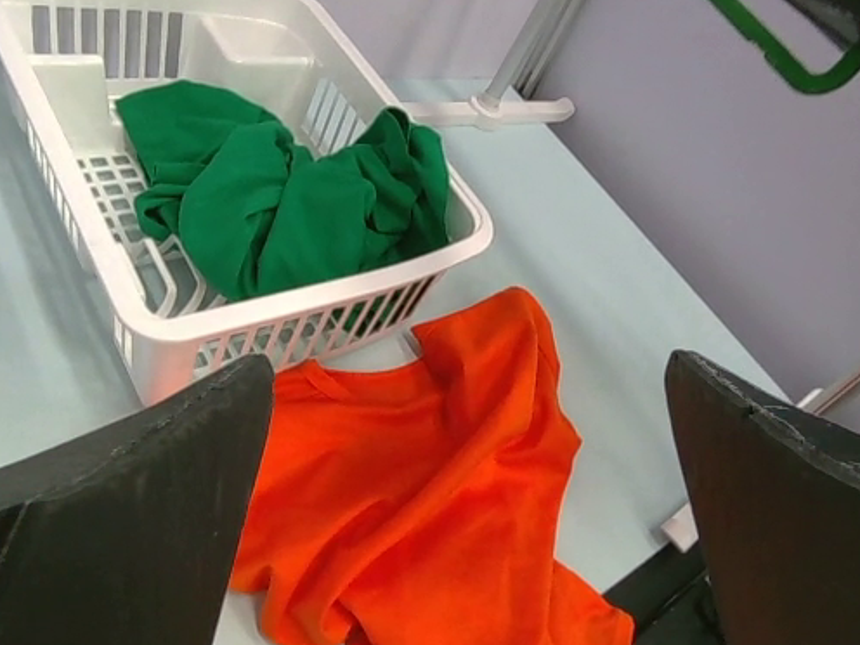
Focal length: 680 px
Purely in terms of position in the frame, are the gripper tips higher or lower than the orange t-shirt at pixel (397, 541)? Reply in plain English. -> The gripper tips are higher in the frame.
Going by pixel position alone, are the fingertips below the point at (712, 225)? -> Yes.
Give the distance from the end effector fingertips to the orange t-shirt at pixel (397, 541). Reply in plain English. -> Right now, the orange t-shirt at pixel (397, 541) is 14.2 inches from the gripper tips.
